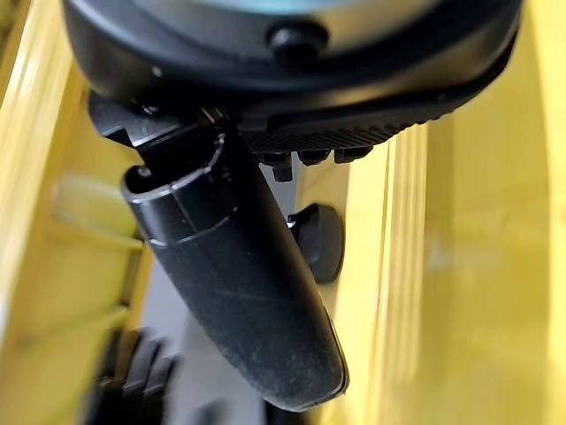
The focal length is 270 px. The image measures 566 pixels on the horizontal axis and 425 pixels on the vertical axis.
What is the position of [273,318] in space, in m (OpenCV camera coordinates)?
(-0.002, 0.026, 0.071)

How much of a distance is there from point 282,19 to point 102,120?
4.1 cm

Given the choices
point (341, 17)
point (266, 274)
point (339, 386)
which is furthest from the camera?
point (339, 386)

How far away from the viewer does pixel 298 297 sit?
2.87 inches

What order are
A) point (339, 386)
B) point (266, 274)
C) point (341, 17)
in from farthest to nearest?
point (339, 386)
point (266, 274)
point (341, 17)

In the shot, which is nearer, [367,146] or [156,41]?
[156,41]

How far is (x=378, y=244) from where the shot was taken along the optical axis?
31.4cm

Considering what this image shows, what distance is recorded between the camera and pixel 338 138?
0.07m

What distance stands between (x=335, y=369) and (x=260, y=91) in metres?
0.09

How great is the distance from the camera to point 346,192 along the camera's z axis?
0.43 m

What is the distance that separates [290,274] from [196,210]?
29 mm

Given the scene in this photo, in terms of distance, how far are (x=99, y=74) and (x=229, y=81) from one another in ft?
0.08

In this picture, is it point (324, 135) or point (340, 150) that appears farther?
point (340, 150)

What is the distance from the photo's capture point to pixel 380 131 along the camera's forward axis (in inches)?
2.75

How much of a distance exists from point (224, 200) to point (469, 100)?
6.0 cm

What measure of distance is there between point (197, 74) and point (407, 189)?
309 mm

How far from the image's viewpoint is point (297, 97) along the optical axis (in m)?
0.06

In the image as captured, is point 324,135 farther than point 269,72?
Yes

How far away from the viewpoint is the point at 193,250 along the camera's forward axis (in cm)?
6.2

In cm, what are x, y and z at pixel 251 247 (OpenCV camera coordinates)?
(-0.8, 0.6, 6.5)

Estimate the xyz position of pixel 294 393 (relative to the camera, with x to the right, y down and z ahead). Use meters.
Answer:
(0.004, 0.055, 0.085)

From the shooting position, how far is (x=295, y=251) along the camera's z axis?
74 mm

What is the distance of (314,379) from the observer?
0.08m
